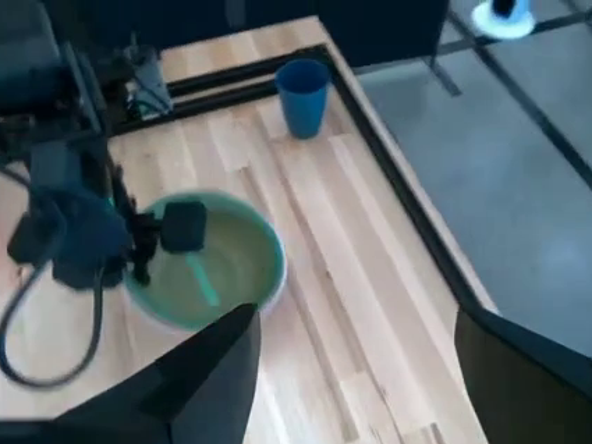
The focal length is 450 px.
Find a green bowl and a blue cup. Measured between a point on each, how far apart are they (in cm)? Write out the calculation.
Green bowl: pixel (243, 252), depth ≈ 55.7 cm
Blue cup: pixel (301, 77), depth ≈ 69.6 cm
Offset across the image ≈ 27.8 cm
Depth offset = 69.6 - 55.7 = 13.9 cm
Total distance = √(offset across the image² + depth offset²) = √(27.8² + 13.9²) = 31.1 cm
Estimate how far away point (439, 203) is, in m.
1.702
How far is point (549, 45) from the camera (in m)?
2.189
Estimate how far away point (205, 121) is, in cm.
75.7
